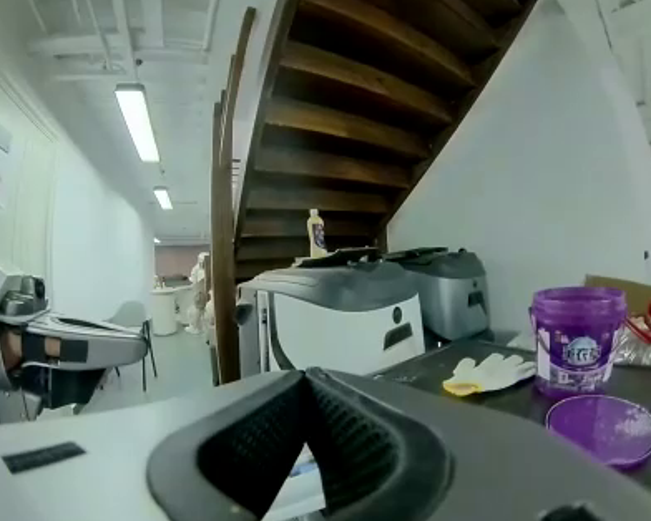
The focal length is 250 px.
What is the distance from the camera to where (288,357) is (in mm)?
739

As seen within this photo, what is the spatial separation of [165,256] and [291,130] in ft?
11.597

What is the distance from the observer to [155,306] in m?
3.565

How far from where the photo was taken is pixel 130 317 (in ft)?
6.886

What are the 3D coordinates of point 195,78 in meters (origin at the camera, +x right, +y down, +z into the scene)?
(-1.025, -1.460, 1.587)

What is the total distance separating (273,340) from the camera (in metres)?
0.792

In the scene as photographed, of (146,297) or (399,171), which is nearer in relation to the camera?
(399,171)

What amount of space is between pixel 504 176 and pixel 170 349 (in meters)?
3.905

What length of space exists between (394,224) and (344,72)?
125.1 centimetres

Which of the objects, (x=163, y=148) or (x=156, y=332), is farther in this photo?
(x=156, y=332)

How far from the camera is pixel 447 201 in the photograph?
157.3cm

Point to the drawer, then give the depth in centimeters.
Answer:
(296,478), 30.1 centimeters

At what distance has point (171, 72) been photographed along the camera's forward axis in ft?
4.753

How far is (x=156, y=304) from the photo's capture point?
11.746 feet

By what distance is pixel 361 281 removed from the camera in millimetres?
721

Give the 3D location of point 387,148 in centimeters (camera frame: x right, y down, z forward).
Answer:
(39.0, -68.4, 145.8)

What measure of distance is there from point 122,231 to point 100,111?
1.656 meters
